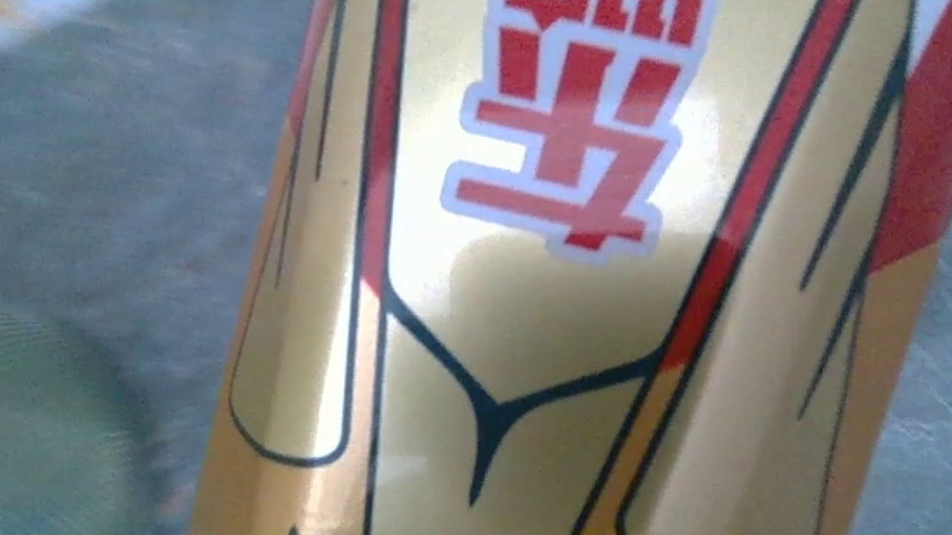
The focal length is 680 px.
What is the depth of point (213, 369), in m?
0.272
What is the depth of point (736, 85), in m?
0.060
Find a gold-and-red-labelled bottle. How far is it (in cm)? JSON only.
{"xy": [610, 210], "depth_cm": 6.2}
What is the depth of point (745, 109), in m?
0.060
